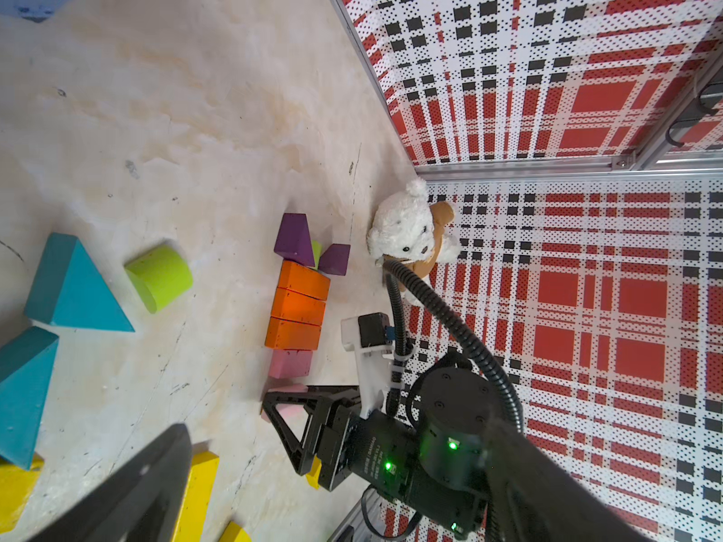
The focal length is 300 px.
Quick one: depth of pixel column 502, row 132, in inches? 26.5
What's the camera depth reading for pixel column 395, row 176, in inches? 25.8
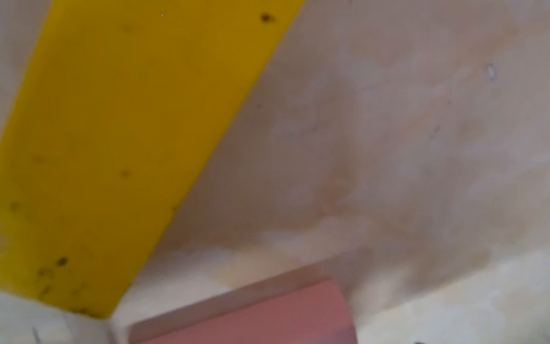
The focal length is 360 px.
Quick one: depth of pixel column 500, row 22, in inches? 3.1
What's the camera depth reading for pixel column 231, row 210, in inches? 3.3
